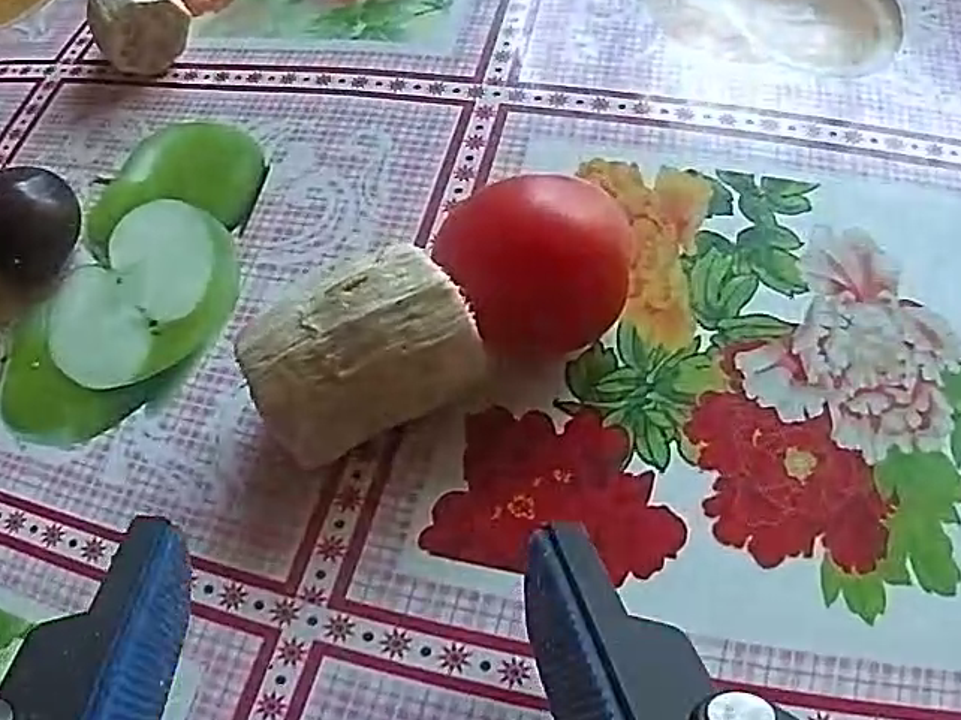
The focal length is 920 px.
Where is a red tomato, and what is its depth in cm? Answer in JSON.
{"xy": [538, 250], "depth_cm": 14.4}
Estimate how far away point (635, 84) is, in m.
0.196
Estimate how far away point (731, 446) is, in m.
0.143
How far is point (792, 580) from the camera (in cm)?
12.6
